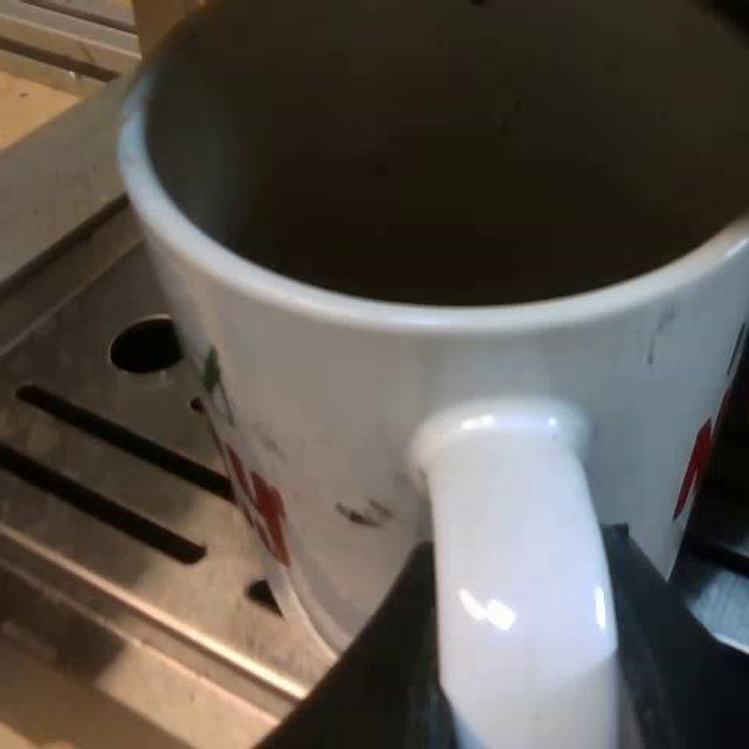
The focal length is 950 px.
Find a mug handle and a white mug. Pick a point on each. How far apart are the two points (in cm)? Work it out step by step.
Mug handle: at (525, 599), depth ~ 8.7 cm
White mug: at (536, 417), depth ~ 10.4 cm
Offset across the image ~ 1.6 cm
Depth offset = 10.4 - 8.7 = 1.7 cm
Distance = sqrt(offset across the image**2 + depth offset**2) = sqrt(1.6**2 + 1.7**2) = 2.3 cm
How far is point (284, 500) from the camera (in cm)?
13.1
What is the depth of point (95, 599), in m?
0.190
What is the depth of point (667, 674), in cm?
7.7
